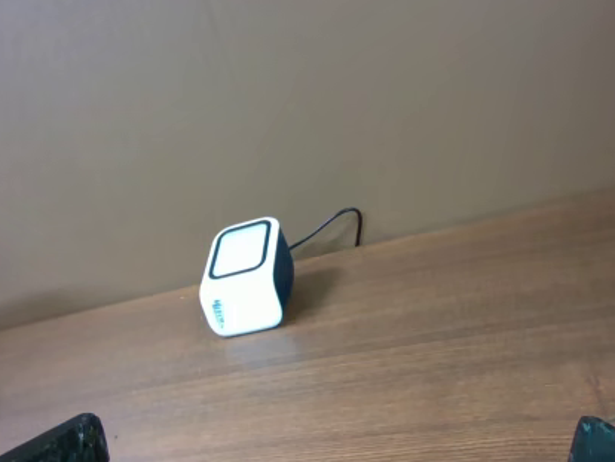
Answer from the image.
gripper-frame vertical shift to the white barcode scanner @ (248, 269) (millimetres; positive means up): -154
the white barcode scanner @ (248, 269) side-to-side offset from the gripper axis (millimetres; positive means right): -100
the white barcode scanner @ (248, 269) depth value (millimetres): 523
